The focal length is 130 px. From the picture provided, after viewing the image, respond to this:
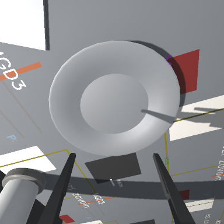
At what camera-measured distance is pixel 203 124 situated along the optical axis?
0.858 feet

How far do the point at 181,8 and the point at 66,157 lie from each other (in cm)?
31.6

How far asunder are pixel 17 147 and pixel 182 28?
34.5 centimetres

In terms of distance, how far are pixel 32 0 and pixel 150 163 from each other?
0.349m

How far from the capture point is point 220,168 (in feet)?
1.141

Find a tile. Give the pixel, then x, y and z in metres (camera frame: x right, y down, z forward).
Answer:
(20, 22), at (-0.107, -0.105, 0.150)

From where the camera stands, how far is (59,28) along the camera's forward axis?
0.160 metres

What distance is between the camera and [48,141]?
25.5 centimetres

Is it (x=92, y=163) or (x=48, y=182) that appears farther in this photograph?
(x=48, y=182)

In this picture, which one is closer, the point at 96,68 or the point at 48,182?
the point at 96,68

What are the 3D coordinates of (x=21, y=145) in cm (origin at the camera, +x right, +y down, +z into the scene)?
(-18.1, 6.7, 25.6)

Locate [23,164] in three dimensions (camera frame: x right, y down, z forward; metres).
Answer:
(-0.197, 0.117, 0.285)

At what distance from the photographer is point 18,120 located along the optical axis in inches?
8.83

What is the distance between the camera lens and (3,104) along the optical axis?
8.16 inches

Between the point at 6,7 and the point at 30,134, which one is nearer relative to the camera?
the point at 6,7

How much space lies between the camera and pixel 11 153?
26.4 cm

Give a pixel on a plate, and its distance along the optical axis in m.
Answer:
[114, 98], 0.212 m

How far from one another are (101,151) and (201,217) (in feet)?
1.835

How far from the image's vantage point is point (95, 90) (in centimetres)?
20.2
